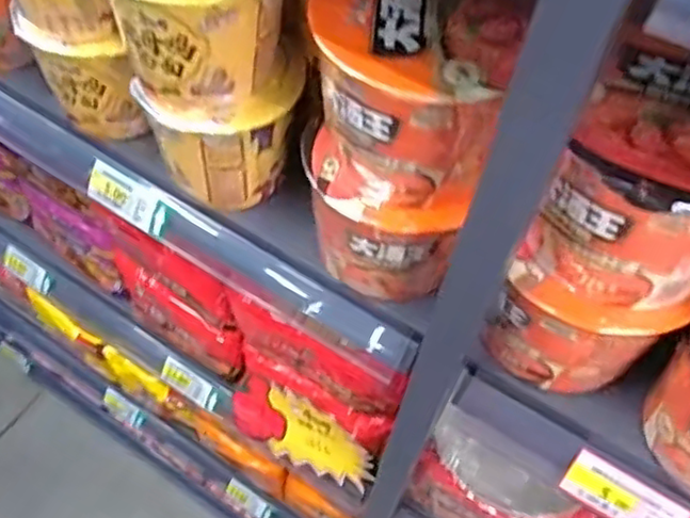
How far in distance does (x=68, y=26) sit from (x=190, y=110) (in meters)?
0.14

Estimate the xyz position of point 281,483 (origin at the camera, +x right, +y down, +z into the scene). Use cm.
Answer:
(-10.2, 35.5, 108.1)

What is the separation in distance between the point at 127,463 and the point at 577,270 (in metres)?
1.38

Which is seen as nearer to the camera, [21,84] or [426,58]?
[426,58]

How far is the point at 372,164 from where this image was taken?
0.46m

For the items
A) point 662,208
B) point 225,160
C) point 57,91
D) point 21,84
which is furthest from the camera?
point 21,84

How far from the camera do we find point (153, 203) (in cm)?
63.8

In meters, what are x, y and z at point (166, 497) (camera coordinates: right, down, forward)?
(-0.408, 0.545, 1.545)

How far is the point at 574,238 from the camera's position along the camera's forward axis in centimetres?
41.7

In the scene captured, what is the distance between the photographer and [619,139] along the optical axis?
0.38 m

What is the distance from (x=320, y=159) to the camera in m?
0.51

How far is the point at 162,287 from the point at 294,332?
0.775 ft

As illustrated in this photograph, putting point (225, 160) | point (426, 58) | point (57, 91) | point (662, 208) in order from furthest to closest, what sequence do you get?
1. point (57, 91)
2. point (225, 160)
3. point (426, 58)
4. point (662, 208)

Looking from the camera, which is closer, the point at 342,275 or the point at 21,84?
the point at 342,275

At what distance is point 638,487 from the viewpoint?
499mm

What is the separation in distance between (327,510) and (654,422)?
661 mm

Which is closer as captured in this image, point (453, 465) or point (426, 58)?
point (426, 58)

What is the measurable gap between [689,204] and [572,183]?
2.31 inches

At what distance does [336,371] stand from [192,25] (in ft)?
1.19

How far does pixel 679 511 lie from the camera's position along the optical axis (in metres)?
0.49

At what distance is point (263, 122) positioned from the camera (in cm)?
53.6

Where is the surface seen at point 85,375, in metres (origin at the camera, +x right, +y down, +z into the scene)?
(-0.565, 0.255, 1.484)

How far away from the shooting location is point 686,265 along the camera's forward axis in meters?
0.41
